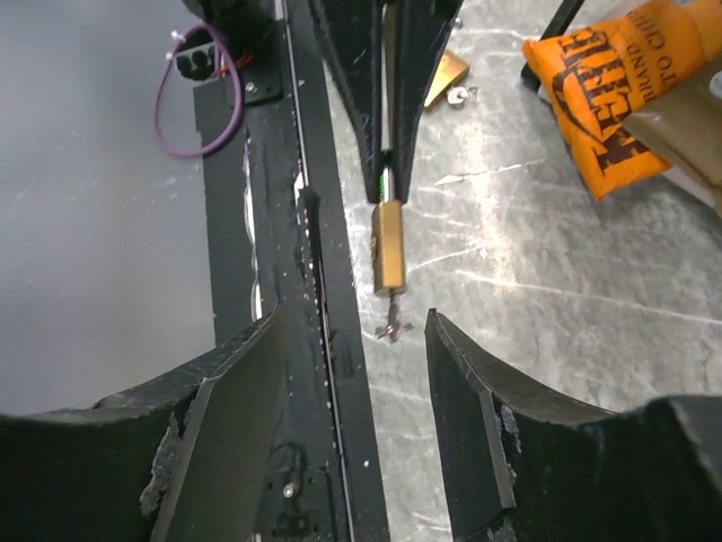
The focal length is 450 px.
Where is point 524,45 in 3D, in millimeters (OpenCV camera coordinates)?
(154, -222, 439)

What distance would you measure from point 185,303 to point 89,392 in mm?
143

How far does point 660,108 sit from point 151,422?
455 mm

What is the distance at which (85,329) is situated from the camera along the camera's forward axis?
0.500 m

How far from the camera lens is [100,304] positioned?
0.504m

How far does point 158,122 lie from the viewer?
0.552 m

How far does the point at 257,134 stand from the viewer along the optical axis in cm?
51.9

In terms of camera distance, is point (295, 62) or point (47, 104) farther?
point (47, 104)

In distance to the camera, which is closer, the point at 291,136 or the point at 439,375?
the point at 439,375

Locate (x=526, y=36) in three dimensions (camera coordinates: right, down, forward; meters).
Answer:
(0.175, -0.258, 0.489)

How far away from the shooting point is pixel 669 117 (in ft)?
1.234

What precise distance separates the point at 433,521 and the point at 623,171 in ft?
1.157

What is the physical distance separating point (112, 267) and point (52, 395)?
154 millimetres

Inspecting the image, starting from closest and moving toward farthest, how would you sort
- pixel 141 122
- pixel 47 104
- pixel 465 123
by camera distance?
pixel 465 123
pixel 141 122
pixel 47 104

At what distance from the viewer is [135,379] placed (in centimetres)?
47.2

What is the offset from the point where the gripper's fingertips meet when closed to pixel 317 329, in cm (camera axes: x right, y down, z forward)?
(-4.7, 4.3, 30.2)

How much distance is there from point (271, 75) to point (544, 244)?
0.370 meters

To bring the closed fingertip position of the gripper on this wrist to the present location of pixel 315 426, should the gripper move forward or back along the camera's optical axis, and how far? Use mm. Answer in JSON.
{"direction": "forward", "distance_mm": 278}

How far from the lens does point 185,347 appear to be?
47.0 cm

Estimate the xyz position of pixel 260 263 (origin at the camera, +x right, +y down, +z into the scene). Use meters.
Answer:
(-0.118, -0.005, 0.478)

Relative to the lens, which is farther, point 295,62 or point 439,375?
point 295,62

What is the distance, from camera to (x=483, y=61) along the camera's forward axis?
491mm

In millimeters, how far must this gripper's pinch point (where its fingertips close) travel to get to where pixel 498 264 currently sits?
315

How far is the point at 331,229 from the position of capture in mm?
479

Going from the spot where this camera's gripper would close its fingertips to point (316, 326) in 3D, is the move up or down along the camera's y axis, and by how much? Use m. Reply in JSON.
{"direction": "down", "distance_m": 0.041}

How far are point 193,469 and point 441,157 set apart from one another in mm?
440

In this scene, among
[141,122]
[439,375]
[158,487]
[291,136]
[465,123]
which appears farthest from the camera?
[141,122]
